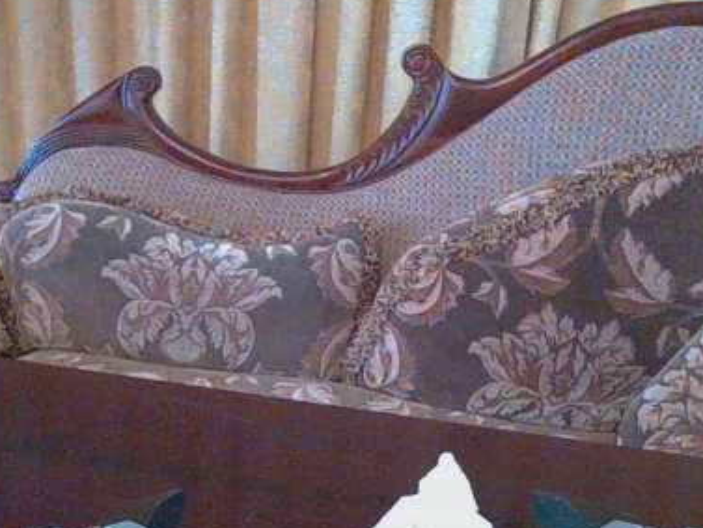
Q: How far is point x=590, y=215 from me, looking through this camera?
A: roughly 118 centimetres
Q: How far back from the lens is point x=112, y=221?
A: roughly 132 centimetres
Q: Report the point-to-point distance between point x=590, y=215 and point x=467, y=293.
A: roughly 23 centimetres
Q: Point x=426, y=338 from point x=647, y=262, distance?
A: roughly 37 centimetres
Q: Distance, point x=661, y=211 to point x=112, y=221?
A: roughly 93 centimetres
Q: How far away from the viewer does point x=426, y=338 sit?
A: roughly 121 centimetres
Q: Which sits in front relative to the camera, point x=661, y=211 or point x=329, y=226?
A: point x=661, y=211
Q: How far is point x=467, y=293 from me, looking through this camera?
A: roughly 121 centimetres
